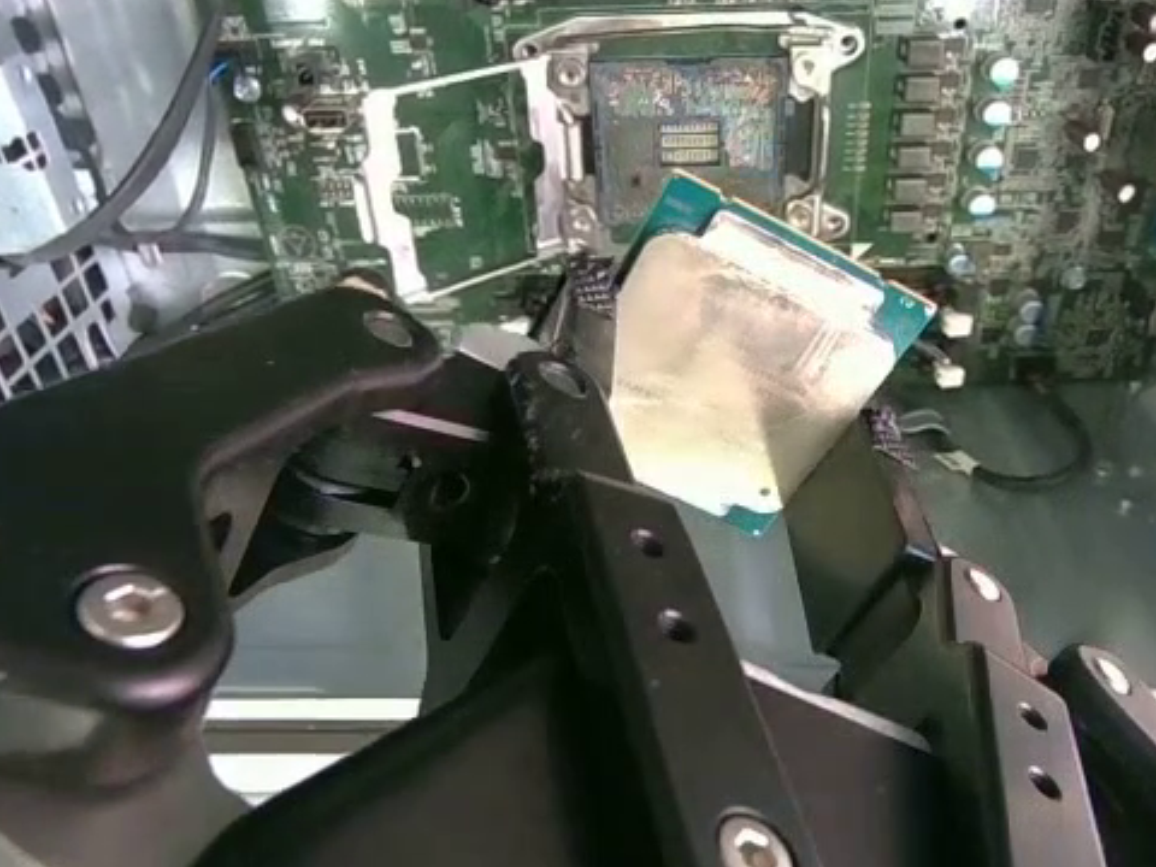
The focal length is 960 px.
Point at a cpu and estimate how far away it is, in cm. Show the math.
Location: (759, 340)
Endpoints: (616, 272), (842, 431)
Size in pixels = √((842 - 616)² + (431 - 272)²) = 276 px
Physical size ≈ 4.3 cm
Distance from the camera = focal length · physical size / size in pixels = 960 · 4.3 / 276 = 15.0 cm
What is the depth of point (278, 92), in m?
0.29
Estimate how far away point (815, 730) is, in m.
0.09
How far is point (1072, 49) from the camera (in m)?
0.28
